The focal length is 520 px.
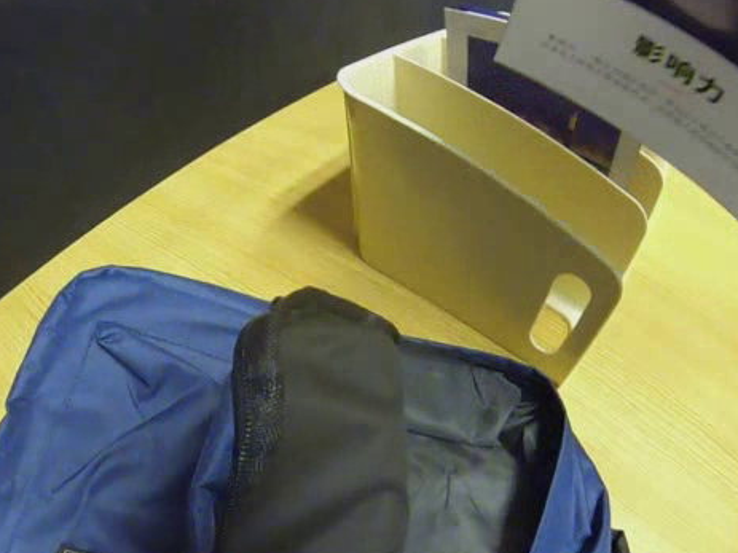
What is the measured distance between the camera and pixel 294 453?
0.16 meters

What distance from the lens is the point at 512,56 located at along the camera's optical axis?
13.69 inches

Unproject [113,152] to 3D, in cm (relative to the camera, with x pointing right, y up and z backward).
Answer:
(-23.7, 15.0, -44.7)

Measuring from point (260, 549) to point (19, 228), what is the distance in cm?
41.2

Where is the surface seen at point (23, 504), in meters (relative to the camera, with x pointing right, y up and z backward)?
(-0.180, -0.138, -0.200)

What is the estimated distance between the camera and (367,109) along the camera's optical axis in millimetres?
328

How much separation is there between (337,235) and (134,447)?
1.017 ft

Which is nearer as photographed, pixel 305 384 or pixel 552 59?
pixel 305 384

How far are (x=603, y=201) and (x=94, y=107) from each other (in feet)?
1.38

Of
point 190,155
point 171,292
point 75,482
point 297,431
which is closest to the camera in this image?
point 297,431

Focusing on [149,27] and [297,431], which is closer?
[297,431]

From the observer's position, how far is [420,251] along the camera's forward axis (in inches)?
15.85

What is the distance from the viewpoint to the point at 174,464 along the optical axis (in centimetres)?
24.3

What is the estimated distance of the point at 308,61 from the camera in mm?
645

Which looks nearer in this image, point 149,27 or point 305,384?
point 305,384

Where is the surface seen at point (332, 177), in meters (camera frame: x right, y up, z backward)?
(-0.035, 0.124, -0.558)

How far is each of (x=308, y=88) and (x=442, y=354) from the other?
508mm

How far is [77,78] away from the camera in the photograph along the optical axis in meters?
0.36

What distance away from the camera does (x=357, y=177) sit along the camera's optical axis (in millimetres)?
394

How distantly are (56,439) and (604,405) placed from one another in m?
0.40

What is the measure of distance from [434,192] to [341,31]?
1.531 ft

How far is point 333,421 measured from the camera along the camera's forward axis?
17.5cm

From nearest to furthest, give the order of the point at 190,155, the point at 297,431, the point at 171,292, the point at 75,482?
the point at 297,431 → the point at 75,482 → the point at 171,292 → the point at 190,155
